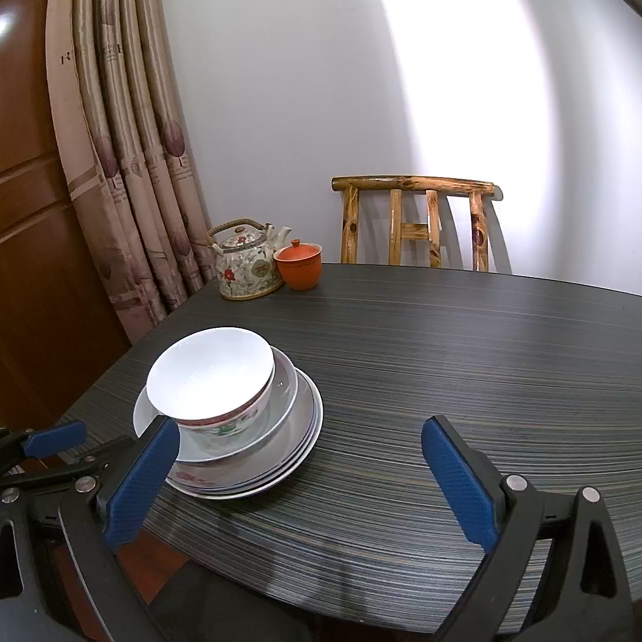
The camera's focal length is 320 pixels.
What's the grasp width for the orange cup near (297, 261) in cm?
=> About 7.6 cm.
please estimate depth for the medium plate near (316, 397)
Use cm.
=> About 27.6 cm.
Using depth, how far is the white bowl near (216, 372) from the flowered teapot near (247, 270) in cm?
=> About 31.0 cm.
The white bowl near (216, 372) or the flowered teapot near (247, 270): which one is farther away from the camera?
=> The flowered teapot.
